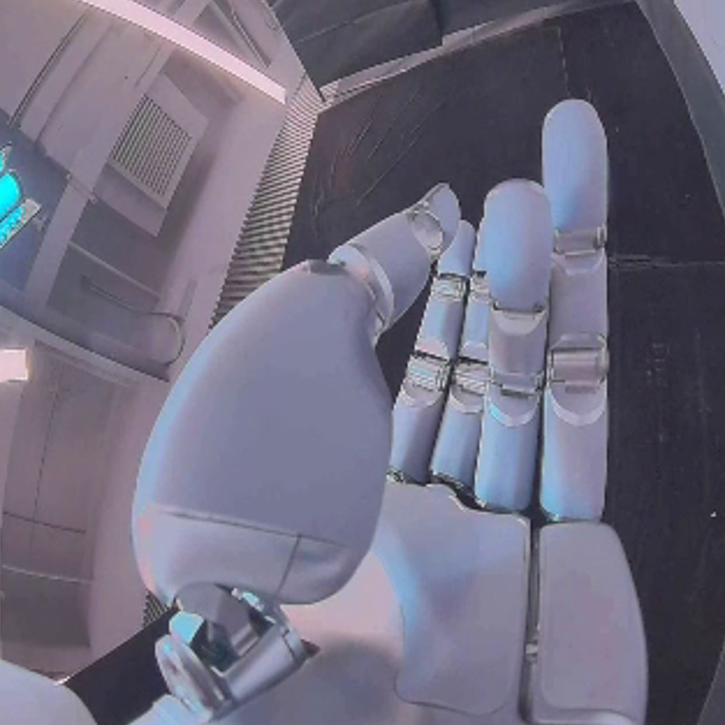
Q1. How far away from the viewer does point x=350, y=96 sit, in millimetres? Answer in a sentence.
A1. Point x=350, y=96 sits 1143 millimetres from the camera.

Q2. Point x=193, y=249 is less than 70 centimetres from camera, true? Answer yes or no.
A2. No

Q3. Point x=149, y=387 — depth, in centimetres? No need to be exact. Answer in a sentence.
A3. In this image, the depth of point x=149, y=387 is roughly 143 centimetres.

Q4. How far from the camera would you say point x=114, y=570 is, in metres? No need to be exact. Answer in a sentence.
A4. Point x=114, y=570 lies at roughly 1.27 metres from the camera.

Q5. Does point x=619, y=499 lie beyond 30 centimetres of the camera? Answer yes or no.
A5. Yes

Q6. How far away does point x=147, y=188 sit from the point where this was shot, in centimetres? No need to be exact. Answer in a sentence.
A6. Point x=147, y=188 sits 139 centimetres from the camera.

